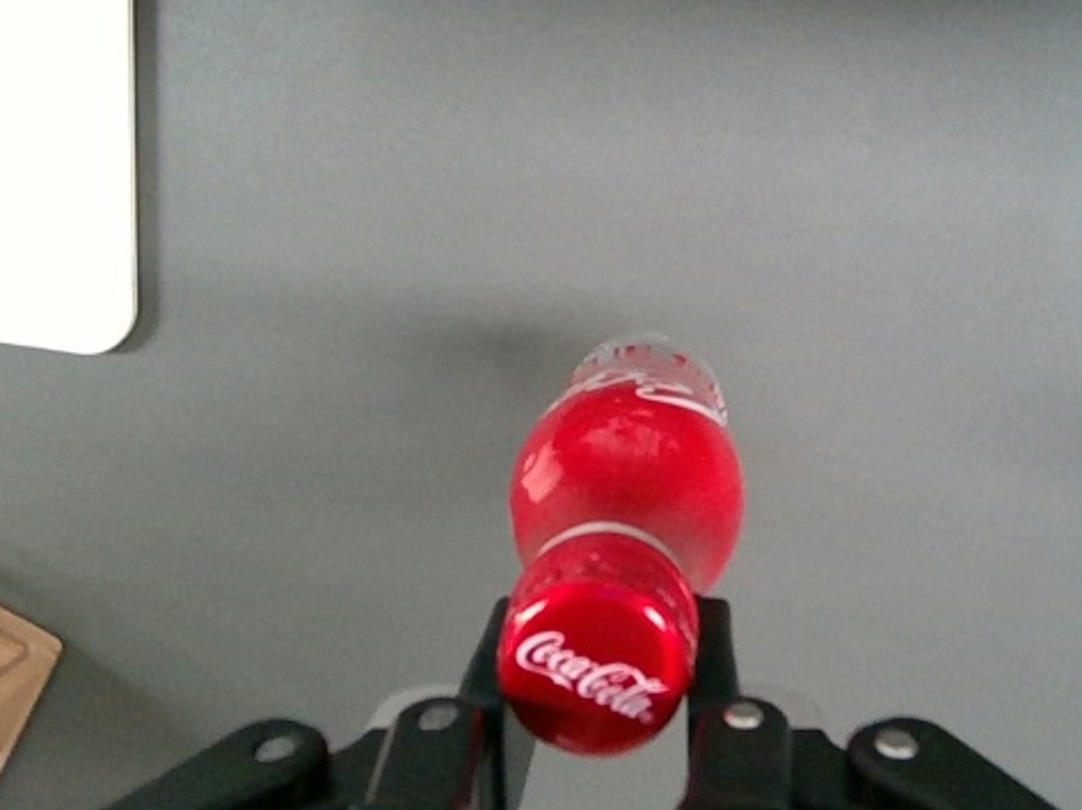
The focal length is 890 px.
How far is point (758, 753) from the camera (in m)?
0.101
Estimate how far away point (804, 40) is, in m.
0.489
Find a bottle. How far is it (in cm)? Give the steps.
Position in the image: (627, 477)
Edge pixels: (516, 536), (730, 552)
Span in pixels = √((730 − 516)² + (552 − 536)²) = 215 px
True span ≈ 4.4 cm
Depth = focal length × true span ÷ span in pixels = 890 × 4.4 ÷ 215 = 18.2 cm
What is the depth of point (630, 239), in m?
0.521
